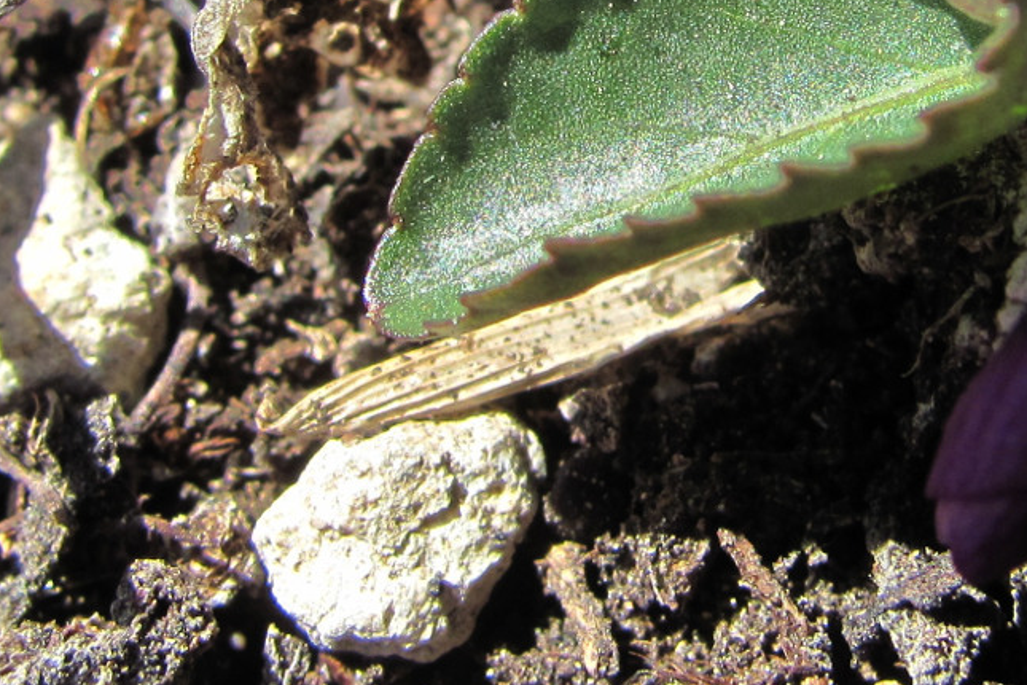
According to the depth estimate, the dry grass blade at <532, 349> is 2 inches from the camera.
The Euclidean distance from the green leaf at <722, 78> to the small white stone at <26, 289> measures 1 inch.
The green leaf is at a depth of 2 inches.
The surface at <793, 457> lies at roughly 2 inches from the camera.
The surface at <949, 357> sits 2 inches from the camera.
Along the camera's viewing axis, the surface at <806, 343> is 2 inches out.
